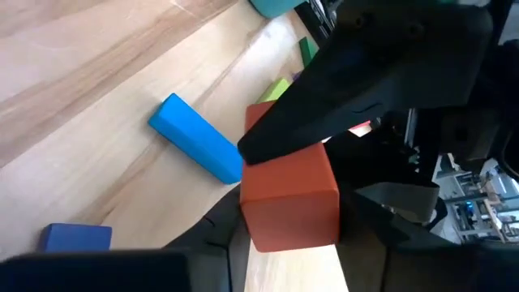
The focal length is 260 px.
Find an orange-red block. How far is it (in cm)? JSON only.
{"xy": [289, 199], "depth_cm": 7.8}
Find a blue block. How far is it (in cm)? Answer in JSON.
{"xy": [177, 122], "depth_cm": 17.2}
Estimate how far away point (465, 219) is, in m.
3.520
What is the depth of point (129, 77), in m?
0.173
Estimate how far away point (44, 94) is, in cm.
13.3
